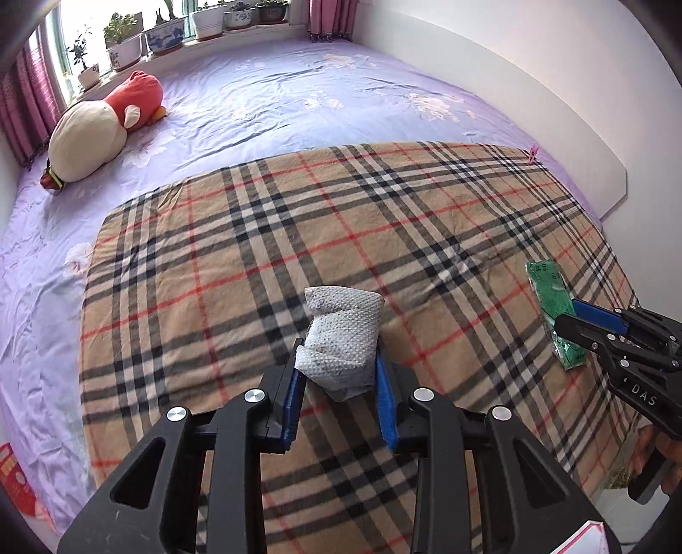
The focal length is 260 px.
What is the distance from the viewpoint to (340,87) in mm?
833

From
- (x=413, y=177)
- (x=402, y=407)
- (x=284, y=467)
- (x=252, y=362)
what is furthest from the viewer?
(x=413, y=177)

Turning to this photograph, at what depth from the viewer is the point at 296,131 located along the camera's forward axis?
62.7 cm

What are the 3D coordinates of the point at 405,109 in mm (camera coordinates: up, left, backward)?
(626, -239, -790)

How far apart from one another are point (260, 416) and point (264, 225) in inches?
5.16

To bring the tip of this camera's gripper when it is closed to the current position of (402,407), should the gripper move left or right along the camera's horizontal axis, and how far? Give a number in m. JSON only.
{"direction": "right", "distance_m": 0.019}

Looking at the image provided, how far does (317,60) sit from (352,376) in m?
1.47

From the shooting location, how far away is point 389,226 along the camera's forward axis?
0.18 metres

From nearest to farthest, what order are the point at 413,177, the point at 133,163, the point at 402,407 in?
the point at 402,407, the point at 413,177, the point at 133,163

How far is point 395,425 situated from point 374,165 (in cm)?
21.2

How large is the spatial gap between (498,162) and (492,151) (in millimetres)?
28

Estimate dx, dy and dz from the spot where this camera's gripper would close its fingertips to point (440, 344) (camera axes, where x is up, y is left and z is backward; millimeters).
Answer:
(-1, -56, -6)

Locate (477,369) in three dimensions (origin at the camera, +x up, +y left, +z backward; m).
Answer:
(-0.051, -0.079, -0.130)

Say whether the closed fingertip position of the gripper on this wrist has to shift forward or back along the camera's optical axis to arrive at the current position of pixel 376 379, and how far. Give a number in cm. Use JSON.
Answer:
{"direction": "back", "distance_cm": 3.2}

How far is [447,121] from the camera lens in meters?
0.79

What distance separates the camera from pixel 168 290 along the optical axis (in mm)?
138

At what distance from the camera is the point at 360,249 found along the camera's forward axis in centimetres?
16.5

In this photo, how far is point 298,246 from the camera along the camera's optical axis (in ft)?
0.54

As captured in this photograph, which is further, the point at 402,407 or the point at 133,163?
the point at 133,163

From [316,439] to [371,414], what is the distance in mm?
30

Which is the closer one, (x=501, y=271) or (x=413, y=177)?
(x=501, y=271)

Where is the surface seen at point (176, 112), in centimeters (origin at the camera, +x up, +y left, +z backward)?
(61.0, 59.4, -66.9)

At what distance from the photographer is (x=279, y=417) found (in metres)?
0.07

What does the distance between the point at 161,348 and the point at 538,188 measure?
1.320 feet

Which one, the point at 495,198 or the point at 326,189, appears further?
the point at 495,198

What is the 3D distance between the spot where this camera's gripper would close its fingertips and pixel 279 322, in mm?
34

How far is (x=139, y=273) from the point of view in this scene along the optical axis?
0.14 metres
